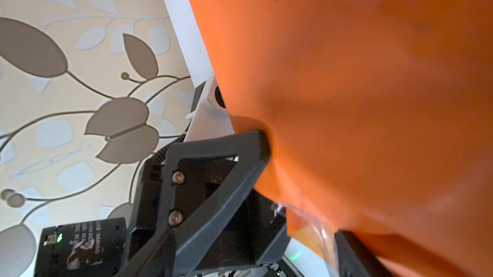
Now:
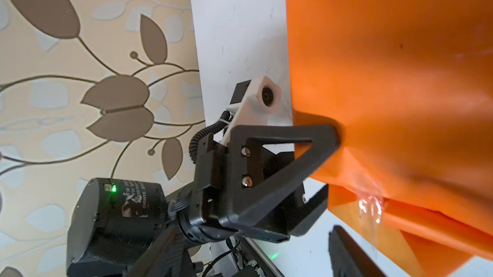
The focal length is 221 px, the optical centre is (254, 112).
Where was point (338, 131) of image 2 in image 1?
[267, 137]
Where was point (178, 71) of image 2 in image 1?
[173, 82]
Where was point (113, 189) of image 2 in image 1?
[58, 240]
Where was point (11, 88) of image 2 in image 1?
[18, 135]
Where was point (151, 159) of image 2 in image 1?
hidden
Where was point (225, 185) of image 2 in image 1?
[156, 224]
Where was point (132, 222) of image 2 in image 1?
[82, 273]
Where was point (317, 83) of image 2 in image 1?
[232, 77]
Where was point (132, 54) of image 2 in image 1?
[123, 75]
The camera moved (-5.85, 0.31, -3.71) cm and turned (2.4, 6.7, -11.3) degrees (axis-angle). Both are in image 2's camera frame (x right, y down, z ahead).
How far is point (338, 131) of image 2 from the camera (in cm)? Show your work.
Match in image 1: (267, 137)
Lens distortion: small
Corrected for the turn = (267, 137) rotated by (-2.4, -6.7, 11.3) degrees = (235, 146)
Shift in x = 235 - 338 = -103 px
Pixels from centre = 235 - 254 = -19 px
Depth = (focal length · move right - pixels from centre · move ahead) / shift = (221 · (-5.85) - (-19) · (-3.71)) / (-103) = (-1292.85 - 70.49) / (-103) = -1363.34 / (-103) = 13.2 cm
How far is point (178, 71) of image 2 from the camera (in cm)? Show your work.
Match in image 1: (173, 82)
Lens distortion: small
Corrected for the turn = (173, 82) rotated by (-2.4, -6.7, 11.3) degrees = (150, 72)
Shift in x = 150 - 178 = -28 px
Pixels from centre = 150 - 254 = -104 px
Depth = (focal length · move right - pixels from centre · move ahead) / shift = (221 · (-5.85) - (-104) · (-3.71)) / (-28) = (-1292.85 - 385.84) / (-28) = -1678.69 / (-28) = 60.0 cm
